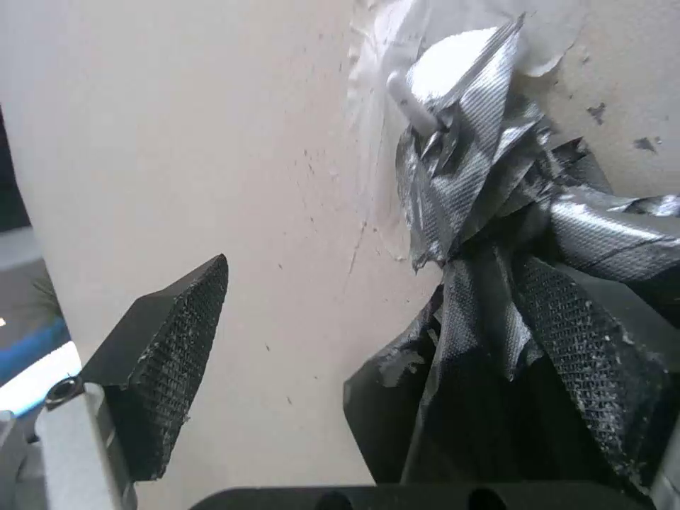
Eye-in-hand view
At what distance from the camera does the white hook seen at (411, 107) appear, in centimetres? 12.5 centimetres
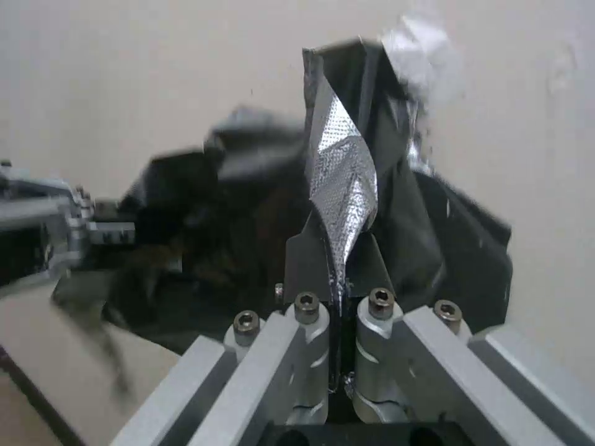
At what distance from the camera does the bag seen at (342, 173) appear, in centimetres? 12.6 centimetres
